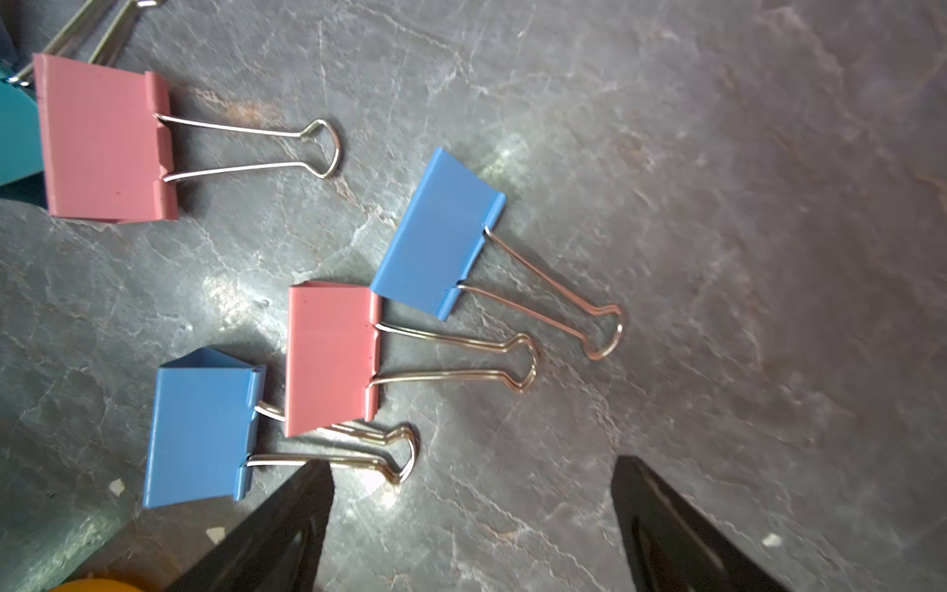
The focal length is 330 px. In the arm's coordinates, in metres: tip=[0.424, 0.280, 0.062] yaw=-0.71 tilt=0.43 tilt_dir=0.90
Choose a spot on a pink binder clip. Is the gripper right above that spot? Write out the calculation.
Pink binder clip: at (103, 107)
Where the gripper would land: (471, 415)
Offset right in the picture ~ -0.139 m
Offset up in the picture ~ 0.114 m
Picture right, in the arm's axes = (cos(yaw), sin(yaw)) = (cos(-0.71), sin(-0.71)) = (0.758, -0.652)
Picture up, in the arm's axes = (-sin(yaw), cos(yaw)) = (0.652, 0.758)
Move = offset right * picture right + offset up * picture up = -0.139 * (0.758, -0.652) + 0.114 * (0.652, 0.758) = (-0.031, 0.177) m
Goal = tip + move = (0.424, 0.280) + (-0.031, 0.177) = (0.393, 0.457) m
Distance to move = sqrt((-0.031)**2 + 0.177**2) = 0.180 m
Lined up (within 0.02 m)? 0.180 >= 0.02, so no
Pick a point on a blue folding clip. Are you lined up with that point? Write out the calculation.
Blue folding clip: at (455, 206)
Where the gripper would land: (471, 415)
Offset right in the picture ~ -0.006 m
Offset up in the picture ~ 0.079 m
Picture right, in the arm's axes = (cos(yaw), sin(yaw)) = (cos(-0.71), sin(-0.71)) = (0.758, -0.652)
Picture up, in the arm's axes = (-sin(yaw), cos(yaw)) = (0.652, 0.758)
Move = offset right * picture right + offset up * picture up = -0.006 * (0.758, -0.652) + 0.079 * (0.652, 0.758) = (0.047, 0.064) m
Goal = tip + move = (0.424, 0.280) + (0.047, 0.064) = (0.471, 0.344) m
Distance to move = sqrt(0.047**2 + 0.064**2) = 0.079 m
Lined up (within 0.02 m)? 0.079 >= 0.02, so no
